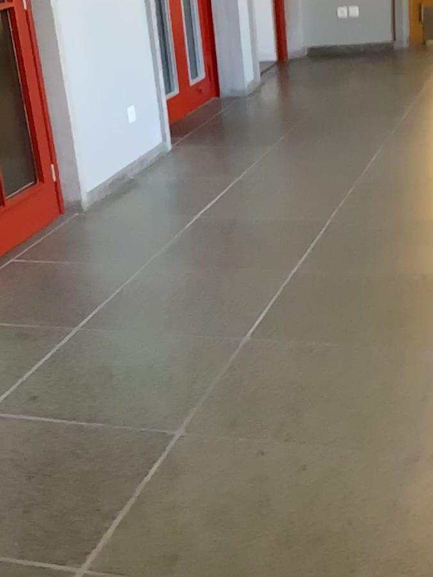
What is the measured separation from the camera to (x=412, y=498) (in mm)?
2655

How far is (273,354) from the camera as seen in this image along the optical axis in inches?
138

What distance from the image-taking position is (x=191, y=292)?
4.12m

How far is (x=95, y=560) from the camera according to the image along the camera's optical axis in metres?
2.55

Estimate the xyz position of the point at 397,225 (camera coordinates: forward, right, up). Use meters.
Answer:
(4.65, 0.83, 0.29)

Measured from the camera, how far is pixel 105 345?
374cm

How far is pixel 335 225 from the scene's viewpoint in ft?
15.5

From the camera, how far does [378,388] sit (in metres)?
3.20

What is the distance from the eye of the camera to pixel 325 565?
8.01ft

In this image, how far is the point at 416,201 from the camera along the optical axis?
4965 millimetres
